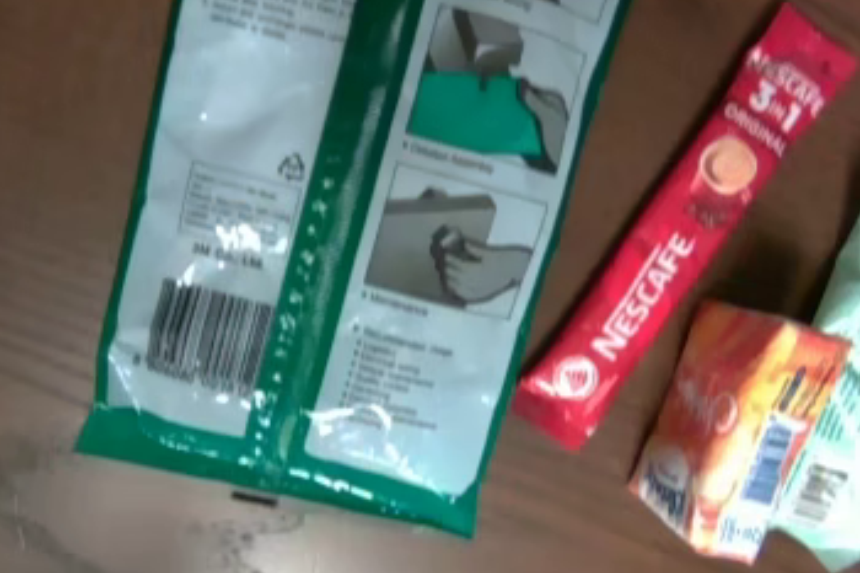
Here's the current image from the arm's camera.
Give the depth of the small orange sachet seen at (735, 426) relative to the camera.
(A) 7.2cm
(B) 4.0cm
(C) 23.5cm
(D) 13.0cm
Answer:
C
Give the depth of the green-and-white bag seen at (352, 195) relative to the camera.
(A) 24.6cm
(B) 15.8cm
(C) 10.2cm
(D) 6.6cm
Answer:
A
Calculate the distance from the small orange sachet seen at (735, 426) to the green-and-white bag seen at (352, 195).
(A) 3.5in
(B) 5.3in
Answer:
B
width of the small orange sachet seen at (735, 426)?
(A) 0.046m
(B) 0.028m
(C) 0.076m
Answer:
A
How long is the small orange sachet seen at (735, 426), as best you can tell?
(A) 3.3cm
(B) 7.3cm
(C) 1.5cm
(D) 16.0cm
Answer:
B
